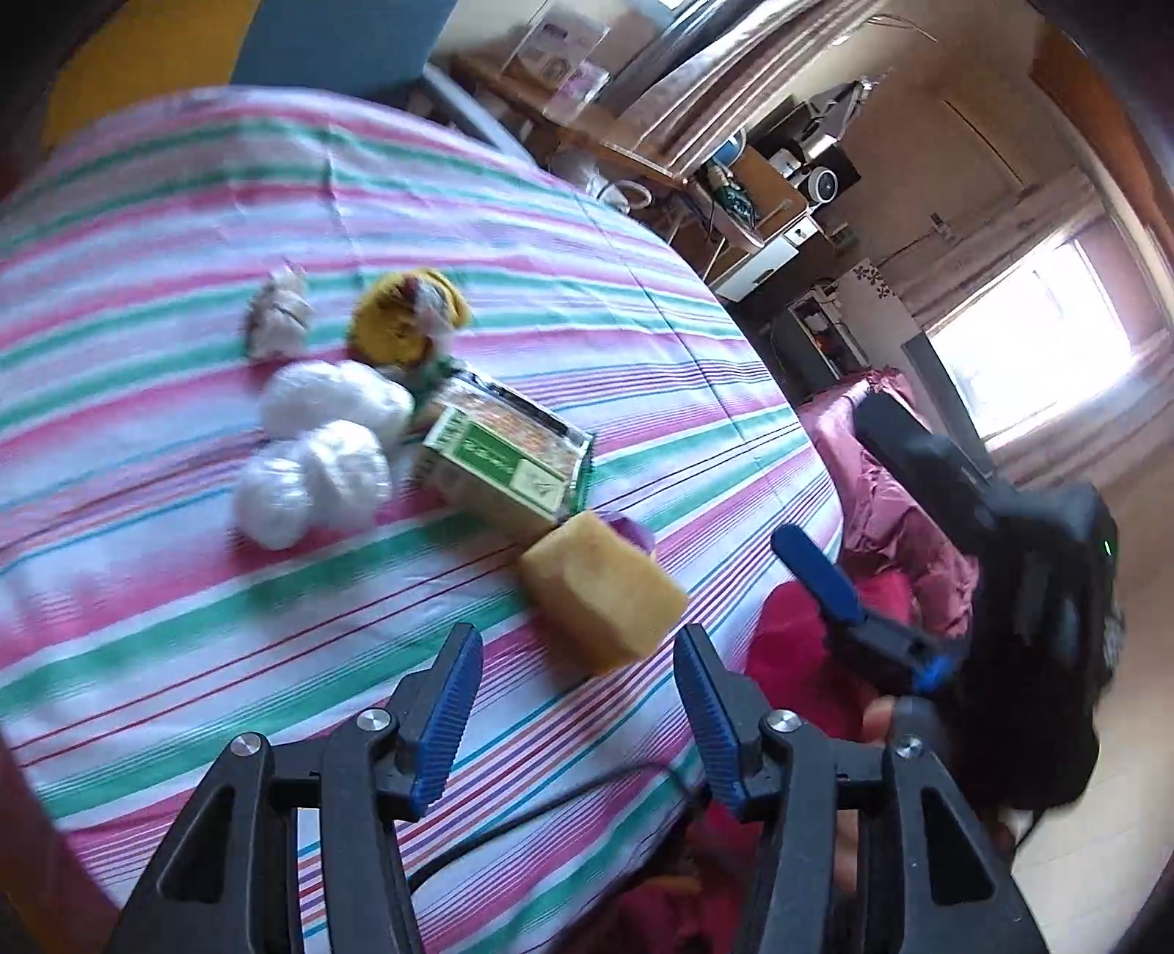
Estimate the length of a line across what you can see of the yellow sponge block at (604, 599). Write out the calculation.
Physical span ≈ 6.8 cm
Endpoints: (537, 542), (657, 645)
Apparent span = √((657 − 537)² + (645 − 542)²) = 158 px
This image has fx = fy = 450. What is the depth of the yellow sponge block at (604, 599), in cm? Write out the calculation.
Depth = focal length × physical span / apparent span = 450 × 6.8 / 158 = 19.4 cm
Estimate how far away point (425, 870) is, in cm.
13.2
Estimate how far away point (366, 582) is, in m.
0.179
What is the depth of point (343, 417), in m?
0.171
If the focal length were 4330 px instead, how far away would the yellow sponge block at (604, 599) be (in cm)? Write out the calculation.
Depth = focal length × physical span / apparent span = 4330 × 6.8 / 158 = 186.4 cm
